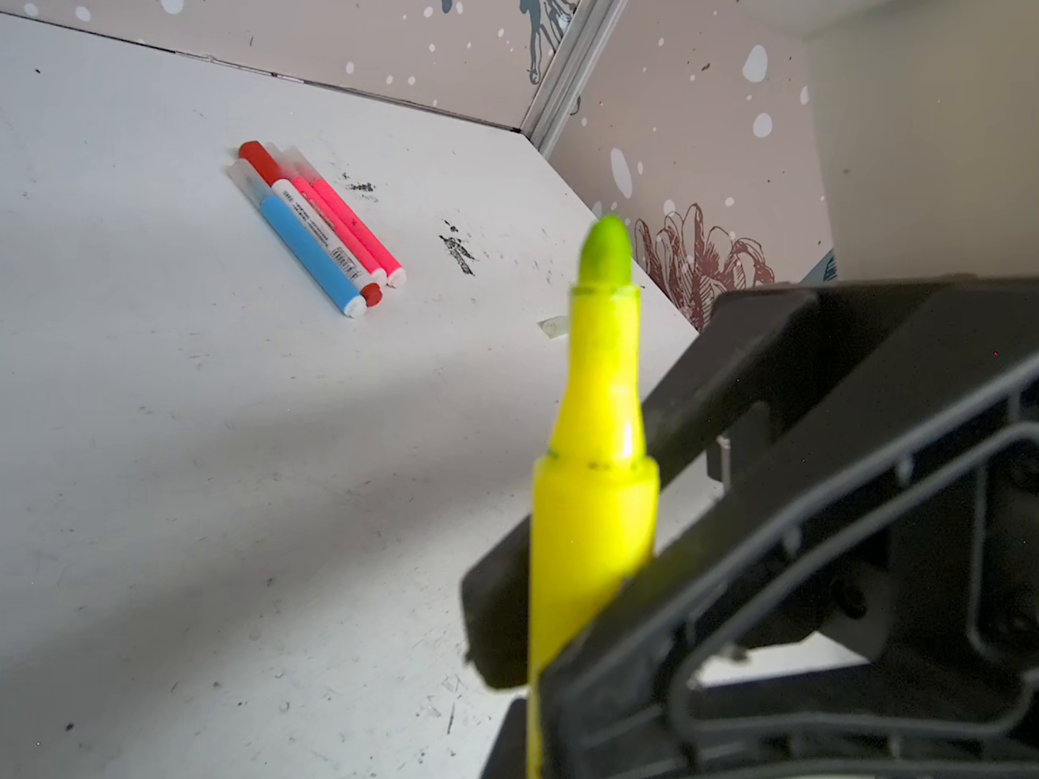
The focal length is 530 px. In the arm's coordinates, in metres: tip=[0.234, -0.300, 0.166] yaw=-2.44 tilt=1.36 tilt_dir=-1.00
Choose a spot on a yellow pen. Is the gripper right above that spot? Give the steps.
Yellow pen: pixel (593, 475)
Where the gripper would land: (573, 724)
Offset right in the image ≈ -0.028 m (measured in the arm's xy plane; from this camera angle, the point appears right of the landing spot)
Offset up in the image ≈ 0.001 m
Image right, in the arm's axes = (cos(yaw), sin(yaw)) = (cos(-2.44), sin(-2.44)) = (-0.764, -0.645)
Image up, in the arm's axes = (-sin(yaw), cos(yaw)) = (0.645, -0.764)
Move = offset right · image right + offset up · image up = -0.028 · (-0.764, -0.645) + 0.001 · (0.645, -0.764) = (0.022, 0.017) m
Target = tip + move = (0.234, -0.300) + (0.022, 0.017) = (0.256, -0.283) m
Distance to move = √(0.022² + 0.017²) = 0.028 m
Lined up (within 0.02 m)? 0.028 ≥ 0.02, so no
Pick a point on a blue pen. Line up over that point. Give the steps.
Blue pen: pixel (294, 236)
Where the gripper would land: (573, 724)
Offset right in the image ≈ -0.131 m
Offset up in the image ≈ 0.303 m
Image right, in the arm's axes = (cos(yaw), sin(yaw)) = (cos(-2.44), sin(-2.44)) = (-0.764, -0.645)
Image up, in the arm's axes = (-sin(yaw), cos(yaw)) = (0.645, -0.764)
Move = offset right · image right + offset up · image up = -0.131 · (-0.764, -0.645) + 0.303 · (0.645, -0.764) = (0.296, -0.147) m
Target = tip + move = (0.234, -0.300) + (0.296, -0.147) = (0.530, -0.447) m
Distance to move = √(0.296² + (-0.147)²) = 0.330 m
Lined up before the move (within 0.02 m)? 0.330 ≥ 0.02, so no
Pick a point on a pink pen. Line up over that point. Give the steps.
Pink pen: pixel (299, 160)
Where the gripper would land: (573, 724)
Offset right in the image ≈ -0.159 m
Offset up in the image ≈ 0.385 m
Image right, in the arm's axes = (cos(yaw), sin(yaw)) = (cos(-2.44), sin(-2.44)) = (-0.764, -0.645)
Image up, in the arm's axes = (-sin(yaw), cos(yaw)) = (0.645, -0.764)
Move = offset right · image right + offset up · image up = -0.159 · (-0.764, -0.645) + 0.385 · (0.645, -0.764) = (0.370, -0.192) m
Target = tip + move = (0.234, -0.300) + (0.370, -0.192) = (0.604, -0.492) m
Distance to move = √(0.370² + (-0.192)²) = 0.417 m
Lined up before the move (within 0.02 m)? 0.417 ≥ 0.02, so no
